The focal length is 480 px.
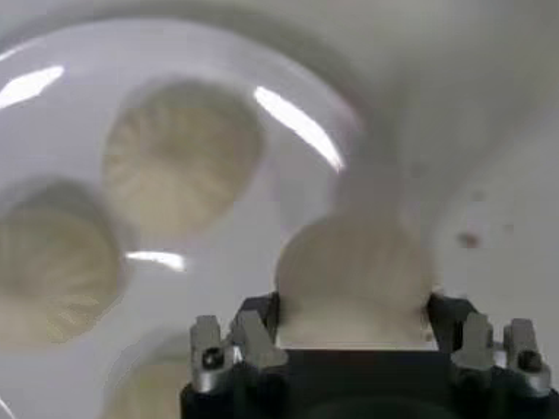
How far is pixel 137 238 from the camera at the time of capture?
0.312 m

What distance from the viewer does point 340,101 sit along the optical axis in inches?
12.33

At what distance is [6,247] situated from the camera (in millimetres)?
305

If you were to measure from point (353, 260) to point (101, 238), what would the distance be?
170 mm

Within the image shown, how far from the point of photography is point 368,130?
31.5cm

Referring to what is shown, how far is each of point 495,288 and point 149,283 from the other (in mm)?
236

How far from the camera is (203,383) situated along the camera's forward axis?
0.147 meters

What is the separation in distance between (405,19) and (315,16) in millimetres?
61

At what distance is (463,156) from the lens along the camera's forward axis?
1.049ft

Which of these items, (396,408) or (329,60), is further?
(329,60)

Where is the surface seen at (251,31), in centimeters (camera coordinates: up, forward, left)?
(11.5, 30.8, 1.7)

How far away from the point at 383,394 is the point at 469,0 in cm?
27.9

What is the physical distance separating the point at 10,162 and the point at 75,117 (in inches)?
1.80

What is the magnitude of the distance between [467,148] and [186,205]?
0.193 m

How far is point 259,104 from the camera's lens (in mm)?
289

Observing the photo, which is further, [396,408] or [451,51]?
[451,51]

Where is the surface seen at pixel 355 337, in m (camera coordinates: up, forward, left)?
(-0.058, 0.217, -0.035)

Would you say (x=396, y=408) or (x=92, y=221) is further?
(x=92, y=221)

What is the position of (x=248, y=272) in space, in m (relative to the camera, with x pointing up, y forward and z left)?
(-0.040, 0.316, 0.019)

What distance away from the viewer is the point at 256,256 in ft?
1.032

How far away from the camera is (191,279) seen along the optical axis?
0.316 meters
